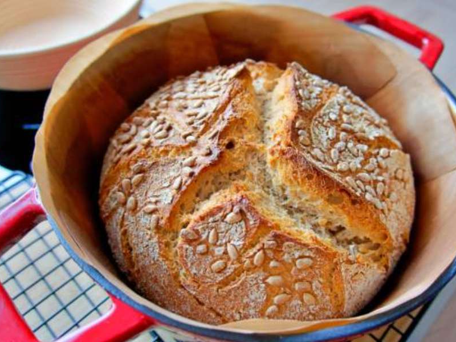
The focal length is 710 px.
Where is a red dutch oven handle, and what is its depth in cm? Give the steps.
Position in the image: (397, 31)
Edges: (336, 13), (442, 52)
Size in pixels = √((442 - 336)² + (52 - 13)²) = 113 px
True size ≈ 9.4 cm
Distance from the camera = focal length · true size / size in pixels = 710 · 9.4 / 113 = 59.1 cm
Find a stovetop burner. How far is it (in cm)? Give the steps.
Position in the image: (11, 125)
Edges: (9, 90), (11, 169)
Size in pixels = √((11 - 9)² + (169 - 90)²) = 79 px
True size ≈ 6.9 cm
Distance from the camera = focal length · true size / size in pixels = 710 · 6.9 / 79 = 62.0 cm
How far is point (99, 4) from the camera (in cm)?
66.3
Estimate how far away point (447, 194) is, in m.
0.512
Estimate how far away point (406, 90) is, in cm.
56.1
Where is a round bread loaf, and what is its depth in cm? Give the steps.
Position in the image: (256, 196)
Edges: (101, 187), (414, 206)
Size in pixels = √((414 - 101)² + (206 - 187)²) = 314 px
True size ≈ 21.5 cm
Distance from the camera = focal length · true size / size in pixels = 710 · 21.5 / 314 = 48.6 cm
